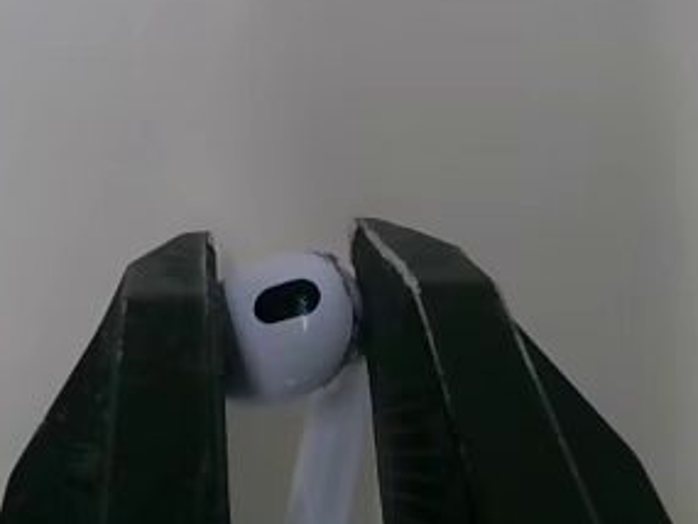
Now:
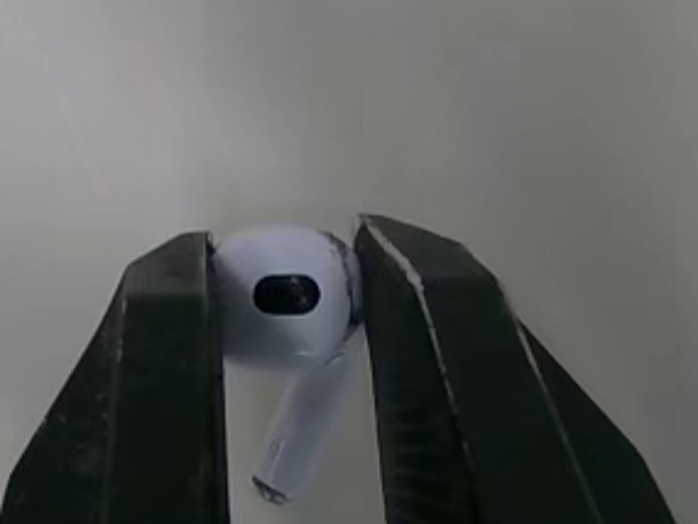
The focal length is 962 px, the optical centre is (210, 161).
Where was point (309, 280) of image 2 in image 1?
moved
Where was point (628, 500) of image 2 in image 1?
on the gripper
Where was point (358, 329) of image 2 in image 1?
on the gripper
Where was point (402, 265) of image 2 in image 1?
on the gripper
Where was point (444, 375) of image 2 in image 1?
on the gripper
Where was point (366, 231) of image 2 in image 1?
on the gripper
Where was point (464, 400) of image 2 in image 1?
on the gripper
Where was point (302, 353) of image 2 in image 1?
moved
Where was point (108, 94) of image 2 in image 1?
out of view
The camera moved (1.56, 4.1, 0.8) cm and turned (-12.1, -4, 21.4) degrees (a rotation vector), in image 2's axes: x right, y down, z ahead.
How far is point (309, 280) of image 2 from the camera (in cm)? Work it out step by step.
Match in image 1: it moved, so can't triangulate
Depth by eye ≈ 9.7 cm
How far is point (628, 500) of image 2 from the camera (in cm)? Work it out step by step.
Match in image 1: it moves with the camera, so can't triangulate
Depth by eye ≈ 6.3 cm
